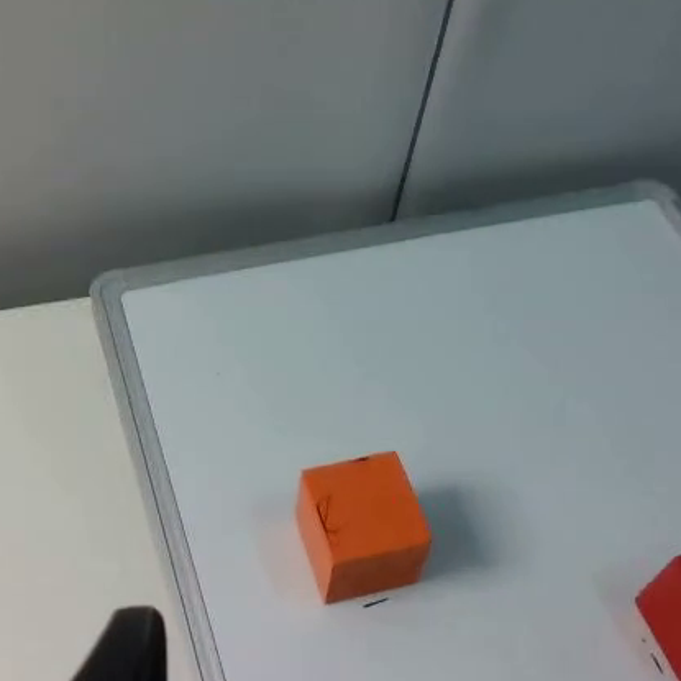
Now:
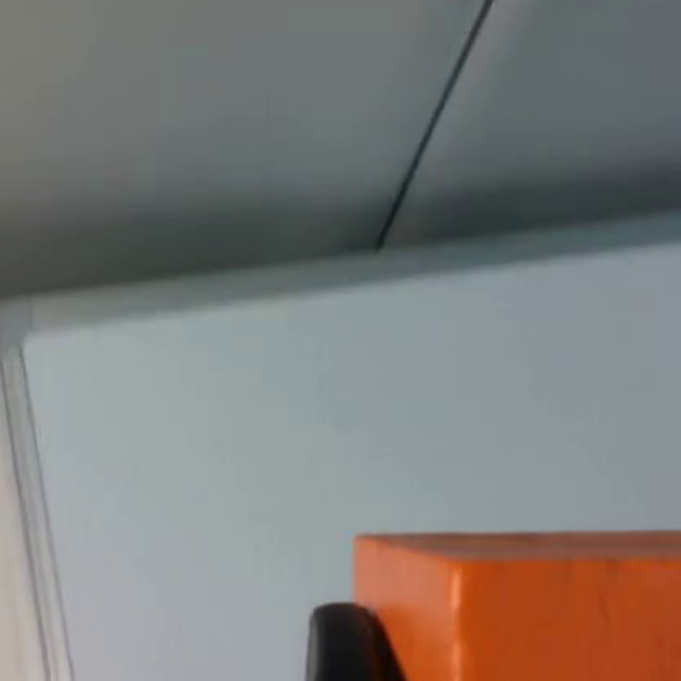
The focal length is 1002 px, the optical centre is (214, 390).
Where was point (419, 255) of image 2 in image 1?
[417, 221]
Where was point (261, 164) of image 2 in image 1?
[291, 165]
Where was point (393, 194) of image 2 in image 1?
[392, 190]
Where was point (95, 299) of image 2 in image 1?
[174, 264]
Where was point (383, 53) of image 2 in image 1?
[375, 62]
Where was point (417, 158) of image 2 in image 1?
[408, 156]
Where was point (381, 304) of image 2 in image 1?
[393, 255]
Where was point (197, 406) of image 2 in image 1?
[259, 332]
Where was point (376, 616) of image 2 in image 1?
on the gripper
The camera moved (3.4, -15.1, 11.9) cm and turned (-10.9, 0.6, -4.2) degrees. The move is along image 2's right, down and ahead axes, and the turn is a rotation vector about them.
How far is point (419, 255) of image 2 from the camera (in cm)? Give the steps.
In image 1: (417, 221)
Lens distortion: small
Without the rotation = (417, 221) rotated by (10.9, -0.6, 4.2) degrees = (436, 33)
Shift in y = 33 − 255 = -222 px
Pixels from centre = 33 − 390 = -357 px
Depth = (focal length × move down − pixels from centre × move ahead) / shift = (1002 × (-15.1) − (-357) × 11.9) / (-222) = (-15130.2 − (-4248.3)) / (-222) = -10881.9 / (-222) = 49.0 cm
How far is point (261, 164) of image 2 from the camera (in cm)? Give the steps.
In image 1: (291, 165)
Lens distortion: small
Without the rotation = (291, 165) rotated by (10.9, -0.6, 4.2) degrees = (310, -40)
Shift in y = -40 − 164 = -204 px
Pixels from centre = -40 − 390 = -430 px
Depth = (focal length × move down − pixels from centre × move ahead) / shift = (1002 × (-15.1) − (-430) × 11.9) / (-204) = (-15130.2 − (-5117)) / (-204) = -10013.2 / (-204) = 49.1 cm
